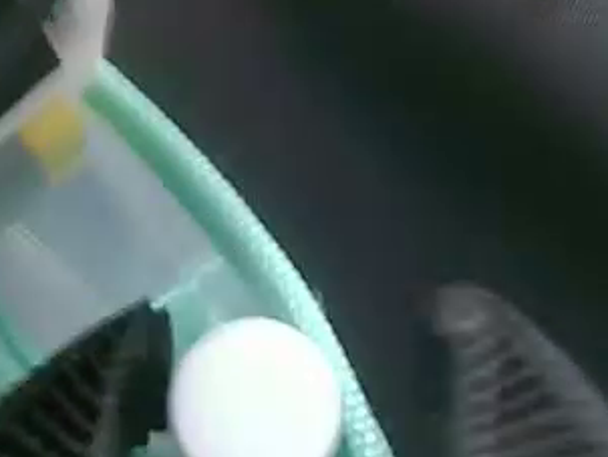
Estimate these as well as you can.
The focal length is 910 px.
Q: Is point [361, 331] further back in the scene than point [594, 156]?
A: No.
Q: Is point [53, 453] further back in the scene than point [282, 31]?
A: No.
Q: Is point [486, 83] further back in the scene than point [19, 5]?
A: Yes.
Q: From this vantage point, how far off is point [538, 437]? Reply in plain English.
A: Point [538, 437] sits about 10.2 cm away.
